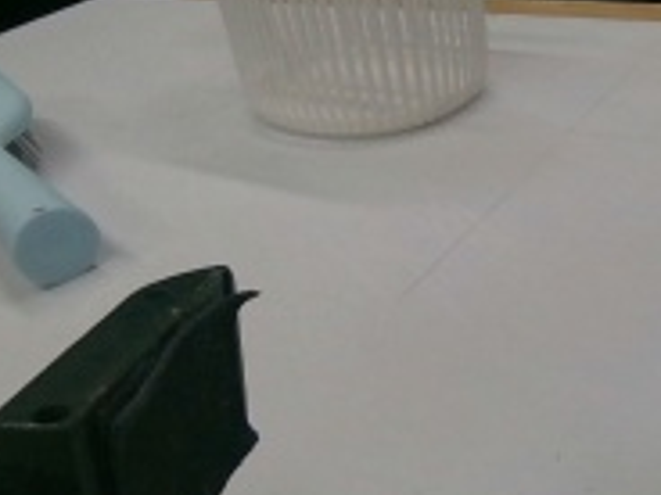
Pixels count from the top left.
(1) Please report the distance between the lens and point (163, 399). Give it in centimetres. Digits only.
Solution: 7.9
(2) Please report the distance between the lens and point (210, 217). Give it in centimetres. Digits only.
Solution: 33.3
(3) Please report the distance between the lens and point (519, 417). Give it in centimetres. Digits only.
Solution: 19.8
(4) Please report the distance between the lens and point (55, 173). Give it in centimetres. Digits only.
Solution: 40.5
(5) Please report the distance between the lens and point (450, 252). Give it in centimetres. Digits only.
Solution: 27.2
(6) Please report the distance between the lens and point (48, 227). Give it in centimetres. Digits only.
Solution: 29.9
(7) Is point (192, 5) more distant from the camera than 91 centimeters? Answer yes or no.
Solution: No.
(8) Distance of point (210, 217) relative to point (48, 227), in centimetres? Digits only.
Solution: 6.1
